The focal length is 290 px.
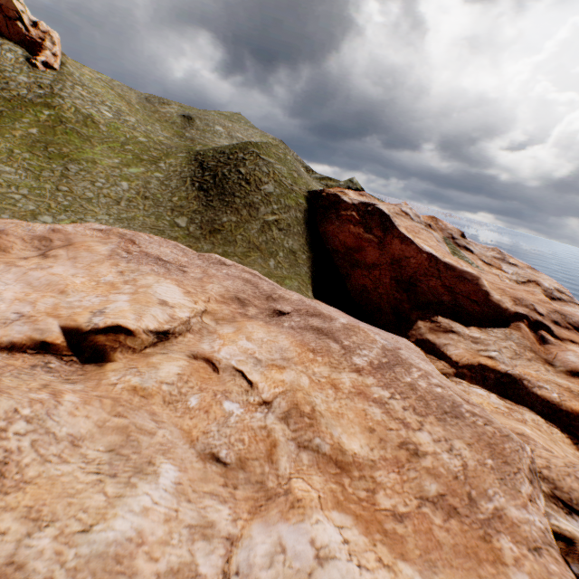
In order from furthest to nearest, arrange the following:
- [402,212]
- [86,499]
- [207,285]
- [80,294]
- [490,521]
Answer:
[402,212], [207,285], [80,294], [490,521], [86,499]

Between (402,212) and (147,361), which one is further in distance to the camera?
(402,212)

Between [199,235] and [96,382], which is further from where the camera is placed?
[199,235]

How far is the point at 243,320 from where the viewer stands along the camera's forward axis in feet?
60.4

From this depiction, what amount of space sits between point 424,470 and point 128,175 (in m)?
35.5

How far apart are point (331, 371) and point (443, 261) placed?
63.6ft

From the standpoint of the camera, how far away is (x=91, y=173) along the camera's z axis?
2897 centimetres

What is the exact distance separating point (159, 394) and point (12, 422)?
464 cm

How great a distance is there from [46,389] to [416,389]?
16.0 m

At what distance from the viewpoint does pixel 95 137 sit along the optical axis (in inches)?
1385

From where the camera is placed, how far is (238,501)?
9.63m

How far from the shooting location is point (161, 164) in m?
35.6

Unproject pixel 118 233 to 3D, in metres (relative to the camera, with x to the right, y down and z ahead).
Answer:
(-13.08, -4.25, 22.09)

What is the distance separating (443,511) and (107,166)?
38360mm

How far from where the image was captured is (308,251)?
31609mm

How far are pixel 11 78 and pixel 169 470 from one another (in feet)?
175

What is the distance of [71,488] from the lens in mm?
8422

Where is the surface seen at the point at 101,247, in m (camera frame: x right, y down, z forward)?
(-13.26, -2.97, 20.45)

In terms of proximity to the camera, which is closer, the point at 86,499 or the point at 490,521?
the point at 86,499

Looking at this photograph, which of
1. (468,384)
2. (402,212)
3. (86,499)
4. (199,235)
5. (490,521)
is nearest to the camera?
(86,499)

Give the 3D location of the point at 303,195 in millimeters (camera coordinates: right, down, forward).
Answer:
(1730, -11553, 35719)

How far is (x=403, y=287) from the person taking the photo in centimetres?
2853

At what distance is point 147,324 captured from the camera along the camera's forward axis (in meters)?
15.1
